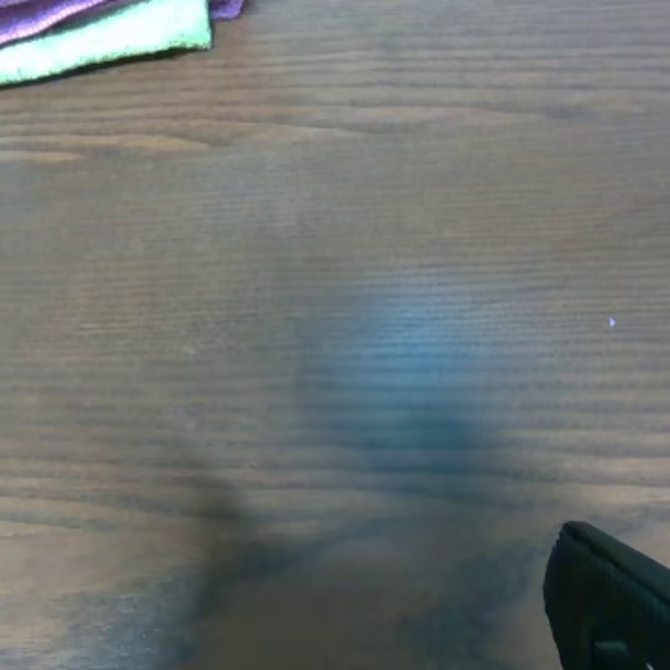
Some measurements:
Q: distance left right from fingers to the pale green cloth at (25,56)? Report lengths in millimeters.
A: left 127
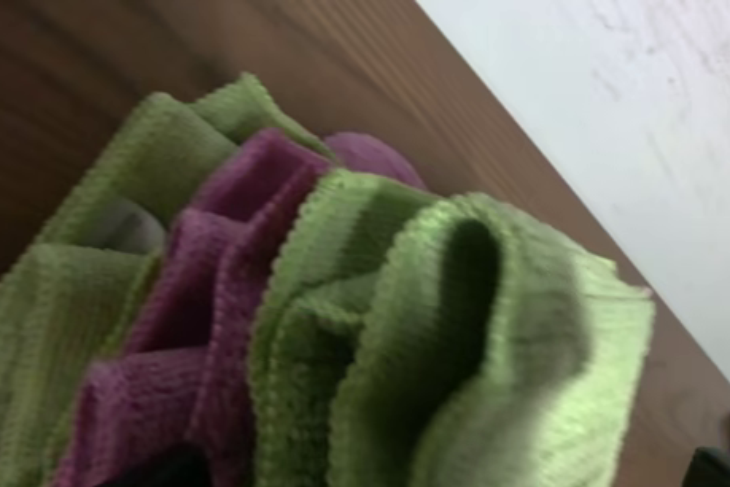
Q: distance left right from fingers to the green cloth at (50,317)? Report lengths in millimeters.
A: left 82
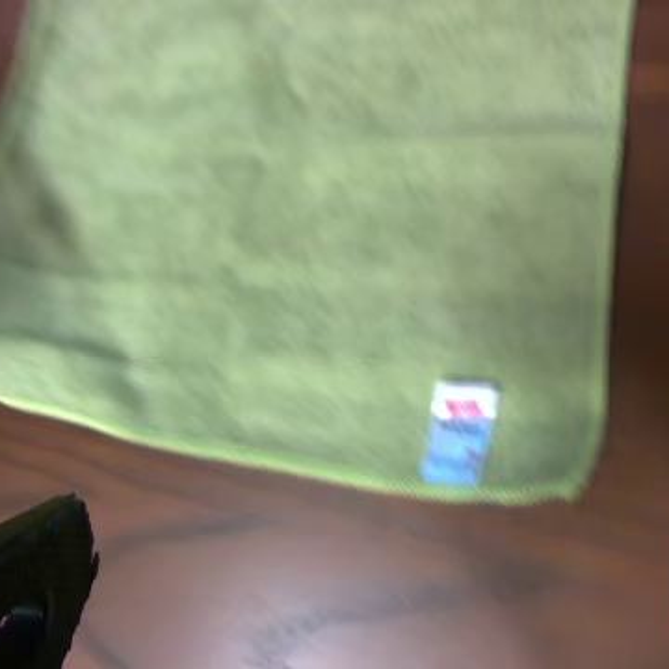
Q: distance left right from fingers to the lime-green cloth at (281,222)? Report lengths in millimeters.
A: left 44
